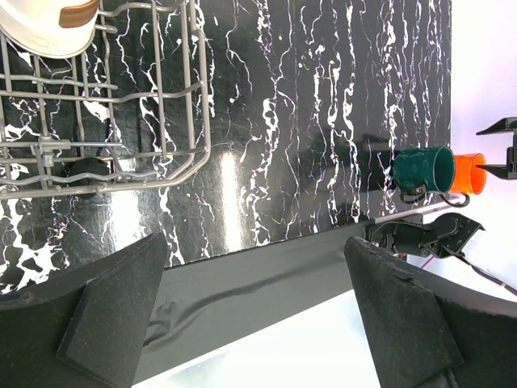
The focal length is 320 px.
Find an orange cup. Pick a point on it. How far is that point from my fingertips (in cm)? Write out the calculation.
Where the fingertips would meet: at (255, 237), depth ≈ 14.9 cm
Orange cup: at (471, 177), depth ≈ 66.6 cm
Ahead = object depth - fingertip depth = 66.6 - 14.9 = 51.7 cm
Right of the fingertips ≈ 45.4 cm
Down from the fingertips ≈ -6.1 cm
Total distance = √(ahead² + right² + down²) = √(51.7² + 45.4² + (-6.1)²) = 69.1 cm
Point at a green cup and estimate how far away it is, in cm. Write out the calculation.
Position in the image: (422, 170)
Edges: (393, 173), (455, 169)
Span in pixels = √((455 - 393)² + (173 - 169)²) = 62 px
True span ≈ 11.4 cm
Distance = focal length × true span / span in pixels = 320 × 11.4 / 62 = 58.8 cm
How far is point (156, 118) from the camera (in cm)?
34.8
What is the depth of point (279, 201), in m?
0.459
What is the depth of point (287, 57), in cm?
45.1
